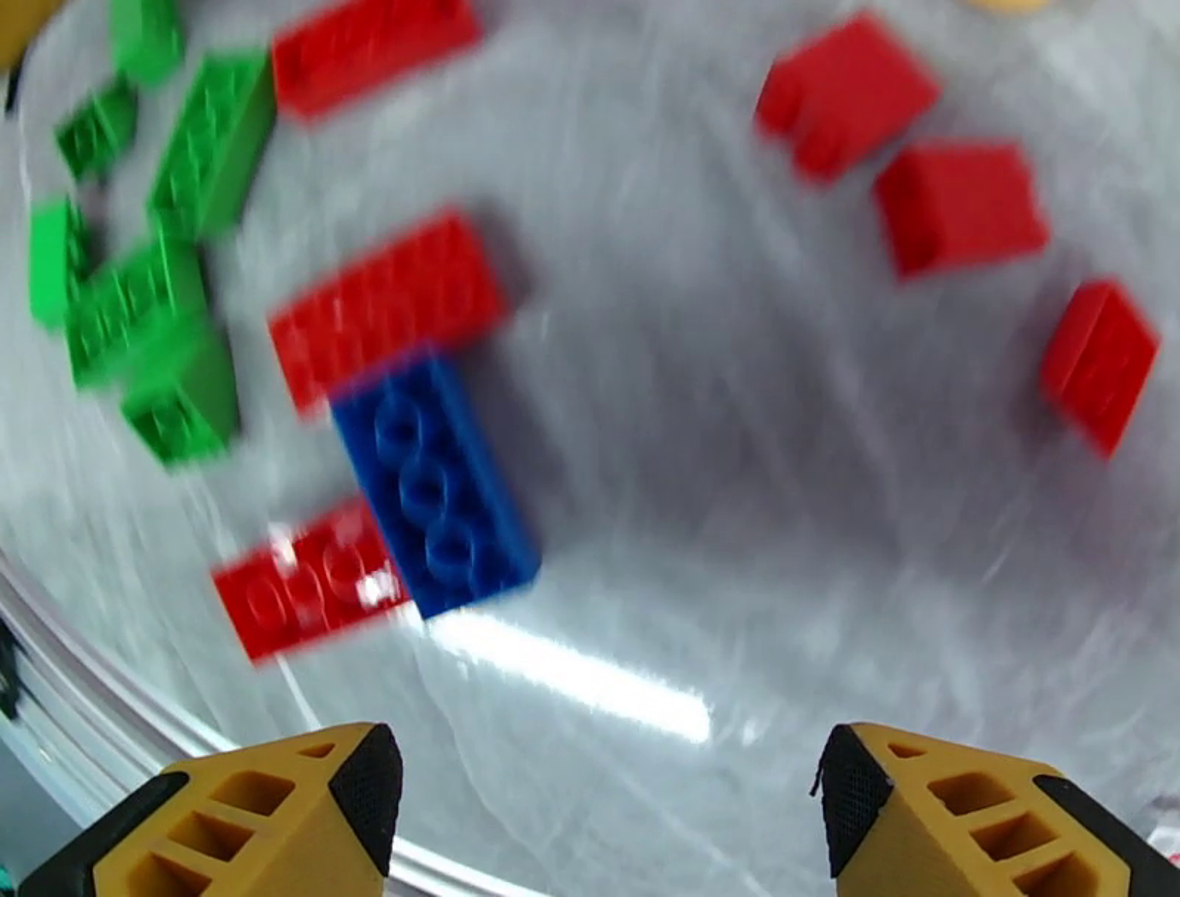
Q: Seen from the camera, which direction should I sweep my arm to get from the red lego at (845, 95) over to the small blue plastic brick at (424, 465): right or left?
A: Left
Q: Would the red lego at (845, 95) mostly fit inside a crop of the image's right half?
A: Yes
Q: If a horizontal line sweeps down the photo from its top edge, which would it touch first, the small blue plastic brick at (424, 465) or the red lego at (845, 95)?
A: The red lego
